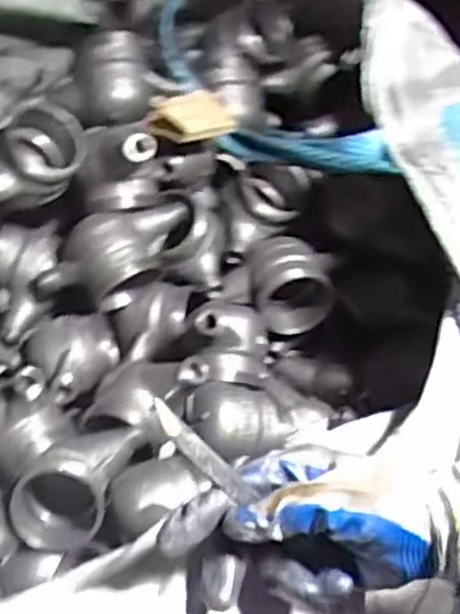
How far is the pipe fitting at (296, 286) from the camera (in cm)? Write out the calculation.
Endpoints: (289, 236), (289, 336)
Real size ≈ 10.6 cm
Size in the image = 336 - 236 = 100 px
Focal length ≈ 760 px
Distance = focal length × real size / size in the image = 760 × 10.6 / 100 = 80.6 cm
